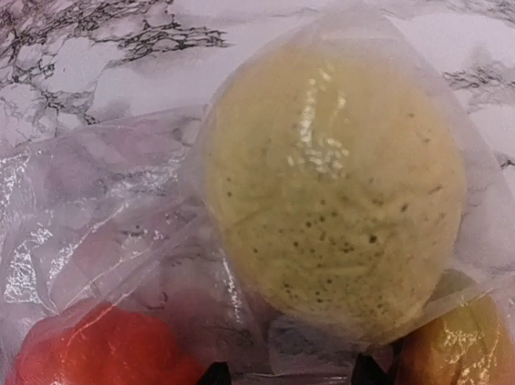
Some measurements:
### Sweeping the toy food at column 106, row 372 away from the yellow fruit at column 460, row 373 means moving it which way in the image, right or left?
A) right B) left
B

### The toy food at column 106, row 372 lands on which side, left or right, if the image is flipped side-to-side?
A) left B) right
B

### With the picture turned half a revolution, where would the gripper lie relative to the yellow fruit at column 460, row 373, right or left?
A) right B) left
A

